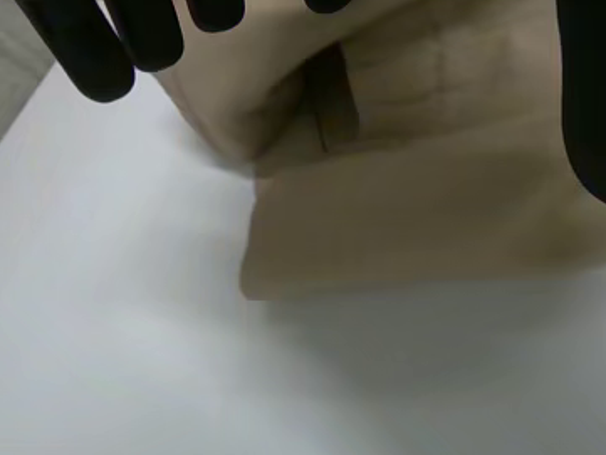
Operator: Tell me if pixel [99, 348] is beyond 0.5 metres from the camera.
A. No B. Yes
Robot: A.
Operator: Depth to pixel [301, 412], please.
A. 0.197 metres B. 0.119 metres C. 0.072 metres D. 0.327 metres
Robot: A.
Operator: Find the distance between pixel [52, 153] and the camera.
A. 0.430 metres B. 0.673 metres
Robot: A.
Operator: Please tell me whether pixel [172, 185] or pixel [27, 41] is farther from the camera.
A. pixel [27, 41] B. pixel [172, 185]
Robot: A.
Operator: Pixel [41, 383] and pixel [104, 116]: which is further from the camera?
A. pixel [41, 383] B. pixel [104, 116]
Robot: B.
Operator: Between pixel [41, 383] and pixel [52, 153], how far is it?
A. 0.300 metres B. 0.189 metres C. 0.756 metres D. 0.476 metres
Robot: B.
